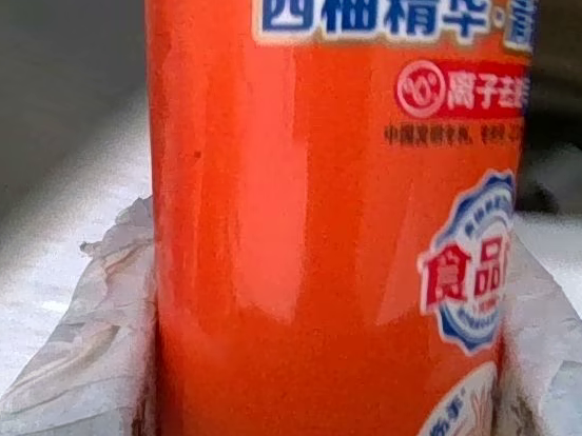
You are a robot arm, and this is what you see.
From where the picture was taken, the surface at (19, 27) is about 16.3 inches away.
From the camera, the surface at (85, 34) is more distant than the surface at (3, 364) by 6.5 inches.
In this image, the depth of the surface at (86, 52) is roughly 17.2 inches.
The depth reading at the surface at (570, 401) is 3.7 inches.
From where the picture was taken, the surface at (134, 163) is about 11.0 inches away.
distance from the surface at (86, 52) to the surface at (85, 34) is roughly 0.4 inches
